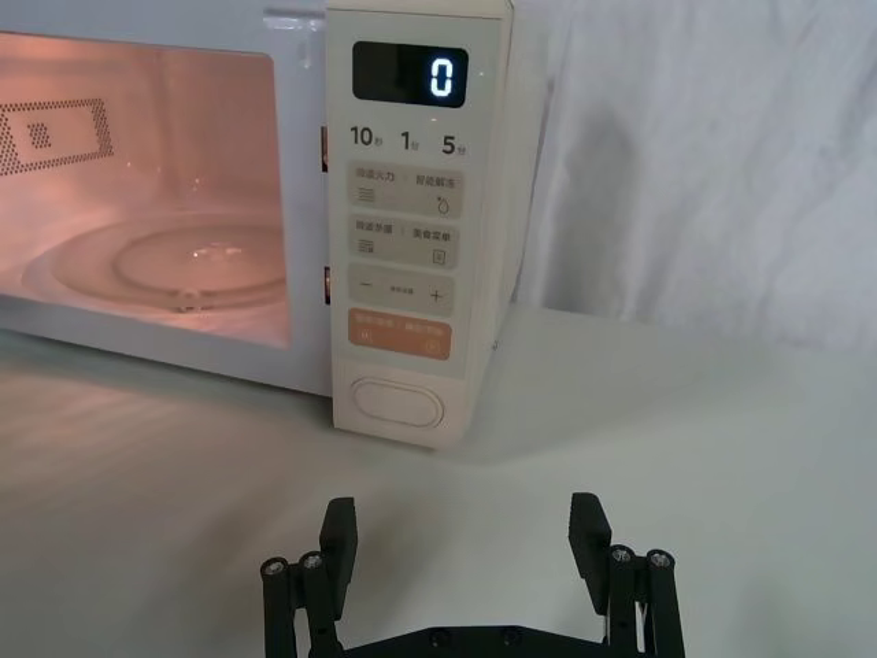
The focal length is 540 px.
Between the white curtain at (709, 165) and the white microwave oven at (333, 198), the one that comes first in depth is the white microwave oven.
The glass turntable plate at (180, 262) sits 46.0 cm from the camera.
